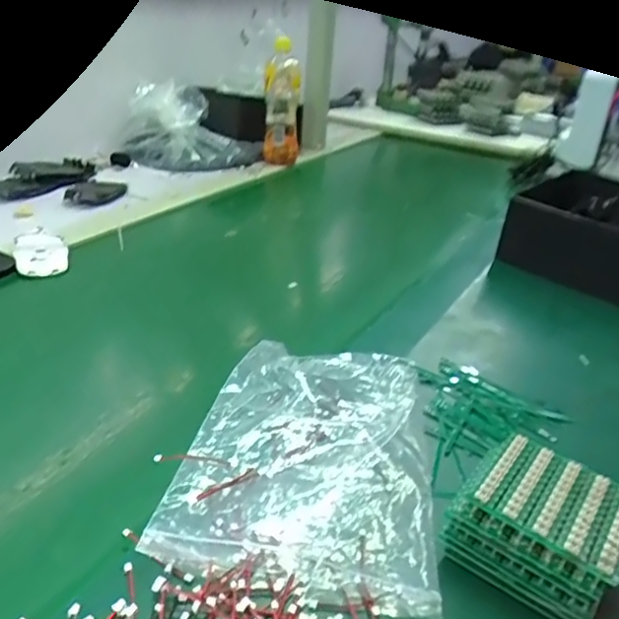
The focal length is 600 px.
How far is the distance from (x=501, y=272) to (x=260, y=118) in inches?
25.47

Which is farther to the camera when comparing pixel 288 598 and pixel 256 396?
pixel 256 396

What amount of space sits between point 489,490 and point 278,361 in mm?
207

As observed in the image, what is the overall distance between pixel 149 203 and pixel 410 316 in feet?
1.664

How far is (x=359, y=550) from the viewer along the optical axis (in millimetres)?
373

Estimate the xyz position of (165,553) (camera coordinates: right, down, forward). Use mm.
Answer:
(-83, 141, 345)

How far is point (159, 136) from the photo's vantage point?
43.49 inches

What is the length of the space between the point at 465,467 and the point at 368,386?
0.111 meters

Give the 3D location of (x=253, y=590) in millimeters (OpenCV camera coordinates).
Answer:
(-32, 160, 341)

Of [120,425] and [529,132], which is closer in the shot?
[120,425]

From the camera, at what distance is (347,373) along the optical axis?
0.519m

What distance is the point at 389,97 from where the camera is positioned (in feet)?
5.726

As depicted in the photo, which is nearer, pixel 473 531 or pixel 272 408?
pixel 473 531

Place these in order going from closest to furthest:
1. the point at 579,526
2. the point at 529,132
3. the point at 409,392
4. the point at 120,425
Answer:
1. the point at 579,526
2. the point at 120,425
3. the point at 409,392
4. the point at 529,132

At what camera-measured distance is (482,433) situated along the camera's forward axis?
0.486 m

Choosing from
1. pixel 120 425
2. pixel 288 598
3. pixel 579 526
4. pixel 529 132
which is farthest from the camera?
pixel 529 132

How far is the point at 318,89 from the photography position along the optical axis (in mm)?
1166

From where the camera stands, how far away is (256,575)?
349 mm

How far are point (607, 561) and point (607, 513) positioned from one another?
3.0 centimetres

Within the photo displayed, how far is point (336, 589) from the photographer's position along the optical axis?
0.346 meters

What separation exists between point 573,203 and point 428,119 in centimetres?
63.6

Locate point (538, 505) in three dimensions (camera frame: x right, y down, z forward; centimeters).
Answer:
(15.3, 13.0, 39.9)

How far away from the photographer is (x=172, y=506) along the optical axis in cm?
37.3
